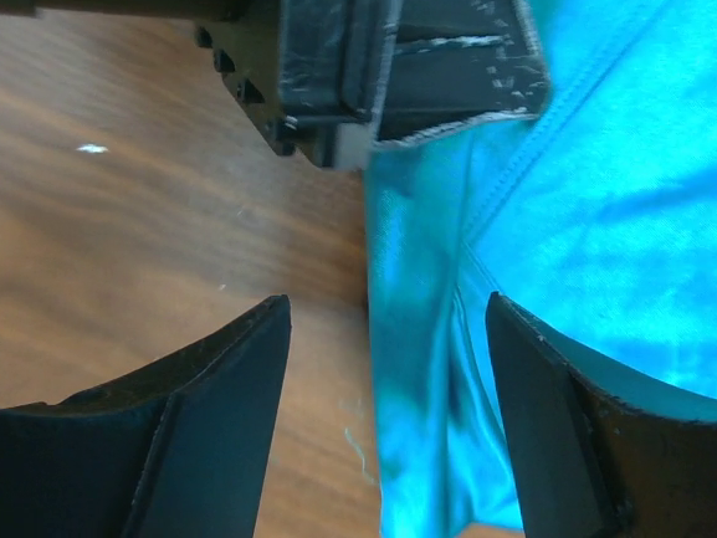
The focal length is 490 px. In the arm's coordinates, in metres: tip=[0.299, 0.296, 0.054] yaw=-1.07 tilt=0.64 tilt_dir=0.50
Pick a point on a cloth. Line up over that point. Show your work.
Cloth: pixel (620, 214)
Going straight down, the gripper lands at: (387, 278)
Gap right in the image: about 0.087 m
Gap up in the image: about 0.022 m
Image right, in the arm's axes = (cos(yaw), sin(yaw)) = (cos(-1.07), sin(-1.07)) = (0.480, -0.877)
Image up, in the arm's axes = (-sin(yaw), cos(yaw)) = (0.877, 0.480)
Move = gap right * image right + gap up * image up = 0.087 * (0.480, -0.877) + 0.022 * (0.877, 0.480) = (0.061, -0.066) m
Goal = tip + move = (0.299, 0.296) + (0.061, -0.066) = (0.360, 0.230) m
Distance to move = sqrt(0.061^2 + (-0.066)^2) = 0.090 m
Lined up before the move (within 0.02 m)? 0.090 >= 0.02, so no
